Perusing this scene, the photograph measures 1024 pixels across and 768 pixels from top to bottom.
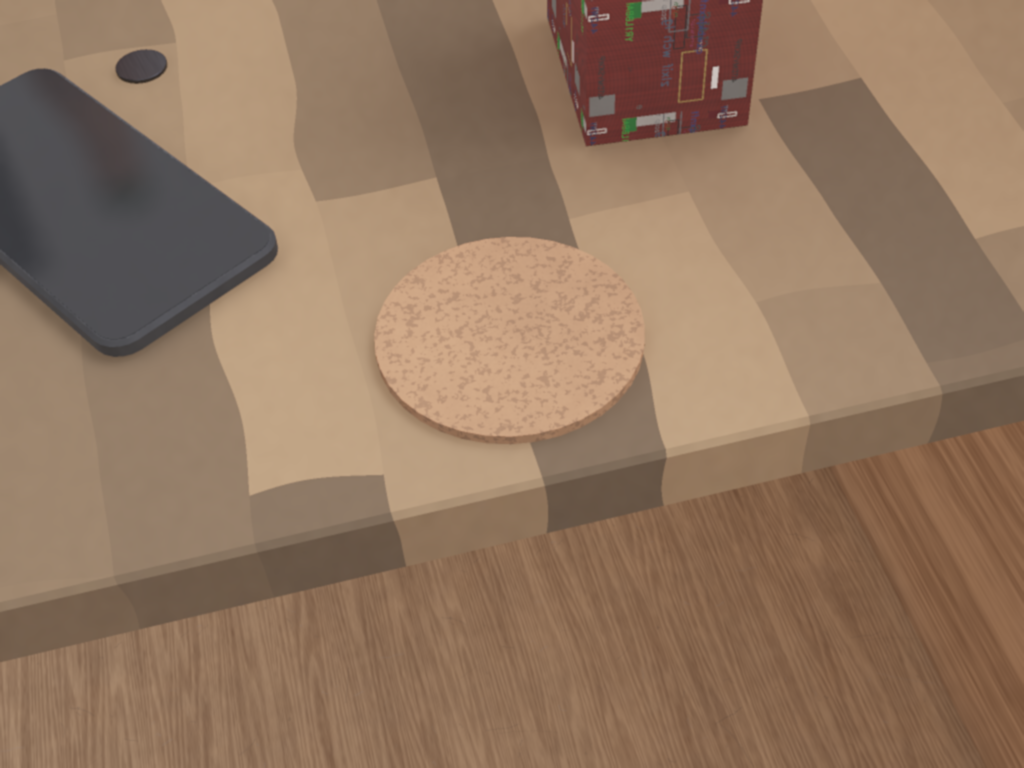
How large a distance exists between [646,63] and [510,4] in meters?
0.112

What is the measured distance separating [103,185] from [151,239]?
3.8cm

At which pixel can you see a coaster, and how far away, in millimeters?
(509, 340), 458 millimeters

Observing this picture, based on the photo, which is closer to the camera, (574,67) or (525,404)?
(525,404)

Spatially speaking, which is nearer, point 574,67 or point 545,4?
point 574,67

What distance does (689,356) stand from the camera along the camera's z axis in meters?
0.456

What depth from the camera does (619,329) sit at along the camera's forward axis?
0.460m

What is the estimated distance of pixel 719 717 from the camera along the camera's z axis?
1.206 m

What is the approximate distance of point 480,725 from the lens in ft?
3.966

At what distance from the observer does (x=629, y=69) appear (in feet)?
1.648

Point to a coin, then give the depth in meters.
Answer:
(141, 66), 0.567 meters

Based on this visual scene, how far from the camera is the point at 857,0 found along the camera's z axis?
0.584m

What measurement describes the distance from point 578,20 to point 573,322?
11.9cm

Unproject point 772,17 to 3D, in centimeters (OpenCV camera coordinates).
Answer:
(11.0, -15.4, 57.8)

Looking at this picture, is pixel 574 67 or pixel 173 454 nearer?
pixel 173 454

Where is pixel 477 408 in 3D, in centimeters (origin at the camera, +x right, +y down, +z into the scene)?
(-1.1, 0.8, 43.9)

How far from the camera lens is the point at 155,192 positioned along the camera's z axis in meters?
0.506

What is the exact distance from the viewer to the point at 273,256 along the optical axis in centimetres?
49.0

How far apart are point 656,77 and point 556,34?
0.072m
